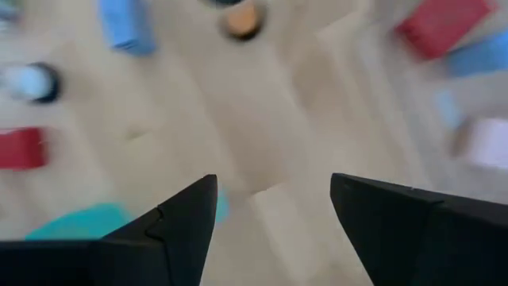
how far is the blue plug block near (x=124, y=13) off the gripper centerline, left or right? (Unit: centimetres) Answer: left 13
The blue plug block near (x=124, y=13): how far in front of the fingers, along the direction the hand points? (Unit: centimetres) Leave out the unit. Answer: 16
Where is the red block near (x=21, y=143) left-right relative to the gripper fingers, and how far? (Unit: centimetres) Answer: left 26
How far away does the red block near (x=21, y=143) sit from the point where this was shot? (Unit: centimetres) Leave out the unit. Answer: 27
